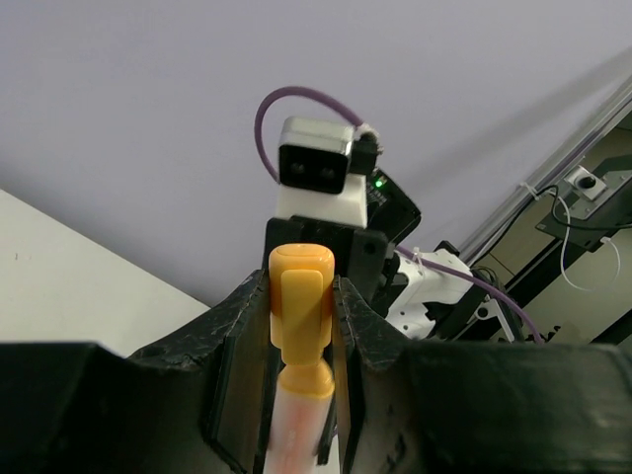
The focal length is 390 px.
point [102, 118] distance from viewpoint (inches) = 24.3
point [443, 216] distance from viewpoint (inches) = 29.3
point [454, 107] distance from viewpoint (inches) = 25.7
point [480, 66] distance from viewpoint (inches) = 24.8
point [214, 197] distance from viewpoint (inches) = 27.2
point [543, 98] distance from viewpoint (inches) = 26.0
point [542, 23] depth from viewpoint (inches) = 24.0
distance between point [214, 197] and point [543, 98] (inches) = 23.5
